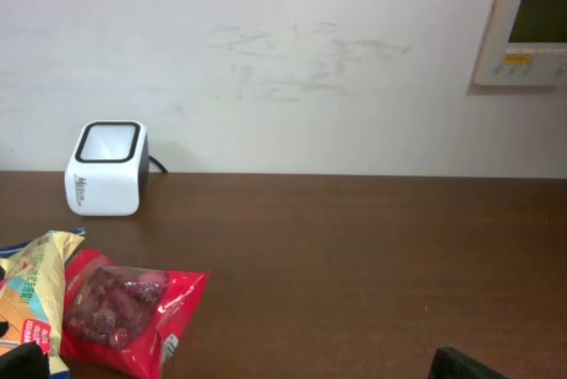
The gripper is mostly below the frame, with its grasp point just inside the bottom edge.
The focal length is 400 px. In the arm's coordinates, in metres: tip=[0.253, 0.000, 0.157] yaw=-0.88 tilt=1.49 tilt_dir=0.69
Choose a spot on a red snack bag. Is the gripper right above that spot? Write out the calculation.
Red snack bag: pixel (130, 306)
Spot straight below the gripper: below the picture
Error right in the picture ≈ -0.079 m
Error up in the picture ≈ 0.163 m
Picture right, in the arm's axes = (cos(yaw), sin(yaw)) = (cos(-0.88), sin(-0.88)) = (0.637, -0.771)
Picture up, in the arm's axes = (-sin(yaw), cos(yaw)) = (0.771, 0.637)
Move = error right · picture right + error up · picture up = -0.079 · (0.637, -0.771) + 0.163 · (0.771, 0.637) = (0.075, 0.165) m
Target = tip + move = (0.253, 0.000) + (0.075, 0.165) = (0.328, 0.165) m
Length of the move = √(0.075² + 0.165²) = 0.181 m
Lined up (within 0.02 m)? 0.181 ≥ 0.02, so no
